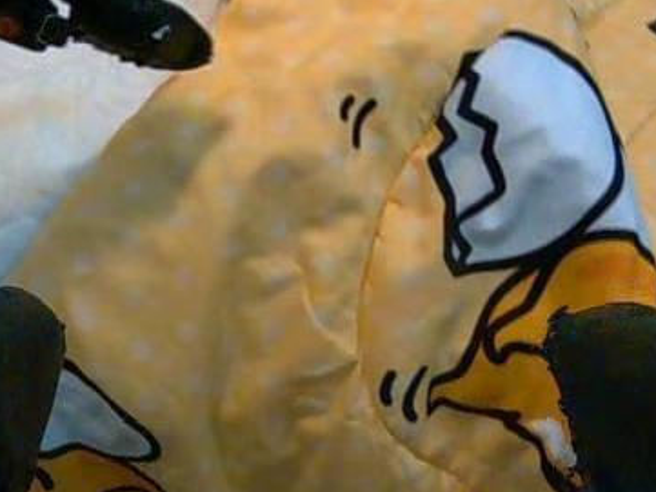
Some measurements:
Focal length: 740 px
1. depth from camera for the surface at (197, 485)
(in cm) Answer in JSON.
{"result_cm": 38.1}
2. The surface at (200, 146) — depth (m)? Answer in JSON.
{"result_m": 0.359}
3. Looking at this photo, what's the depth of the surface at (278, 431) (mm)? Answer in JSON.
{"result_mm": 367}
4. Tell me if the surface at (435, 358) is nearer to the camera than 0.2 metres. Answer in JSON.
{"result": false}
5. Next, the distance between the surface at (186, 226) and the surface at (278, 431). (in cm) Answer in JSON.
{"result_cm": 11.4}
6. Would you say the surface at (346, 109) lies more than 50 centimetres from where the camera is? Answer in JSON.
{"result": false}
